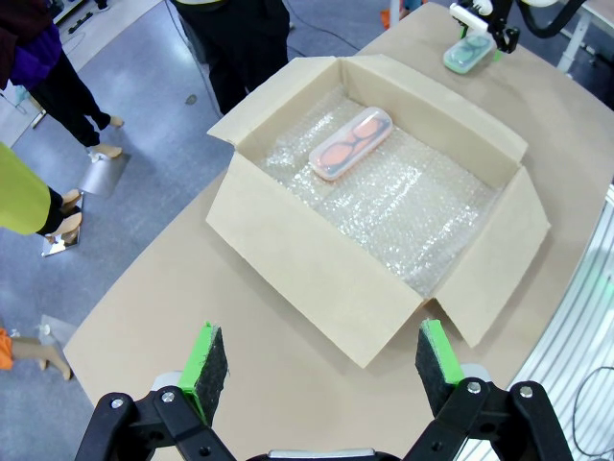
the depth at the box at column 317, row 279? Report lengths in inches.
18.0 inches
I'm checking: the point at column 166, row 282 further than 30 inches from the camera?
no
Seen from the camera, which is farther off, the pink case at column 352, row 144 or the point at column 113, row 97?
the point at column 113, row 97
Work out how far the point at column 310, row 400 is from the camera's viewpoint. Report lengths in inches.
18.1 inches
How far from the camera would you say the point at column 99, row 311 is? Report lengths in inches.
21.6 inches
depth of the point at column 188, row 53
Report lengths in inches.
85.8 inches
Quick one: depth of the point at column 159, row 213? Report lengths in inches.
66.4 inches
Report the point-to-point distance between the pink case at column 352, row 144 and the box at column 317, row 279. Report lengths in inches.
9.6 inches
